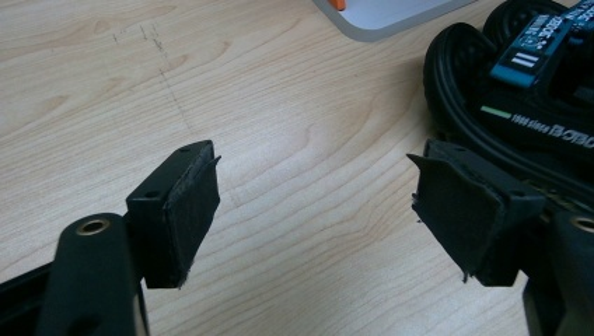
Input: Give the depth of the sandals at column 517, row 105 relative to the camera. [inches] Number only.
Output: 6.3
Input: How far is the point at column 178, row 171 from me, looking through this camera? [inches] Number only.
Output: 3.3
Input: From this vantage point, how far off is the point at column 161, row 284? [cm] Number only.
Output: 7.9
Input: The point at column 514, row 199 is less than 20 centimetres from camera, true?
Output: Yes.
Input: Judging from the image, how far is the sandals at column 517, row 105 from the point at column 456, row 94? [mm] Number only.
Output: 34
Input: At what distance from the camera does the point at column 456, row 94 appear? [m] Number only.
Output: 0.185
